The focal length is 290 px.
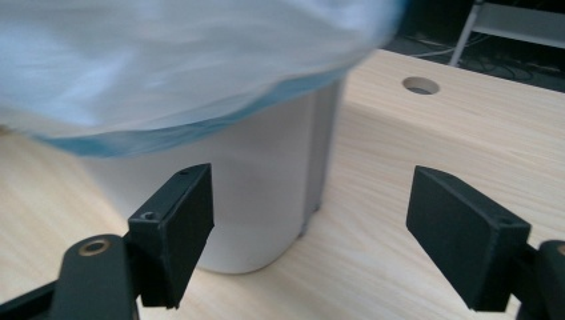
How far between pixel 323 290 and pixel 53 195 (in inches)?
10.17

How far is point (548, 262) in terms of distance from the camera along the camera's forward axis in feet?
0.192

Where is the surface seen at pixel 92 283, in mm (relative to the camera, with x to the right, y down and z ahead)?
(-35, 23, 53)

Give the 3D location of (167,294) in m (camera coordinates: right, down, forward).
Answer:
(-0.028, 0.032, 0.070)

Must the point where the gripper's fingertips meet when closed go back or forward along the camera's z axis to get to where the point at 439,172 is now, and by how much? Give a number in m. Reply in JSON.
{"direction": "back", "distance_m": 0.020}

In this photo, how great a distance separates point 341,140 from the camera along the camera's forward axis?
12.61 inches

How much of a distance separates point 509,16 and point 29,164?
2088mm

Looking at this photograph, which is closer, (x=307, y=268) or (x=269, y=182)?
(x=269, y=182)

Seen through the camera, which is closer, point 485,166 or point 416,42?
point 485,166

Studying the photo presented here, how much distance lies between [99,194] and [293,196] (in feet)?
0.657

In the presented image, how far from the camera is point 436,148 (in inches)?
12.15

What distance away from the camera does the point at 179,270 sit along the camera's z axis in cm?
7.3

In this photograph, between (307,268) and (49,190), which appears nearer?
(307,268)

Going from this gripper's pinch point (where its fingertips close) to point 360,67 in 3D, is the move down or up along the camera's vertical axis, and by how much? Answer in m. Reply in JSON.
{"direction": "up", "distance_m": 0.152}

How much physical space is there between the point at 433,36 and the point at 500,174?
216.7 centimetres

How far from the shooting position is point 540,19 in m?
1.476

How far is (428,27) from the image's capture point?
6.697 feet

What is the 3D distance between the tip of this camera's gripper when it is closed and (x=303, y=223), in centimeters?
11.8

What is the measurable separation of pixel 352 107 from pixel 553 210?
0.218 m

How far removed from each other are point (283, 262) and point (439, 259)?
5.89 inches

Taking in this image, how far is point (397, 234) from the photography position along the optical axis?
9.29 inches

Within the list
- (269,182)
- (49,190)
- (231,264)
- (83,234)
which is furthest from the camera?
(49,190)

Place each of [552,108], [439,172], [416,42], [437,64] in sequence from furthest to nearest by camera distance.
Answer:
1. [416,42]
2. [437,64]
3. [552,108]
4. [439,172]

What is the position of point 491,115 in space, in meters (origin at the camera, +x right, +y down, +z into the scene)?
(0.256, -0.056, 0.350)

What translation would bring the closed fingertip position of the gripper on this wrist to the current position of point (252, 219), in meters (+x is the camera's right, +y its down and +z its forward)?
(-0.026, 0.026, 0.056)

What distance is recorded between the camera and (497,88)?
0.396 metres

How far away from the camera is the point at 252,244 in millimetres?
186
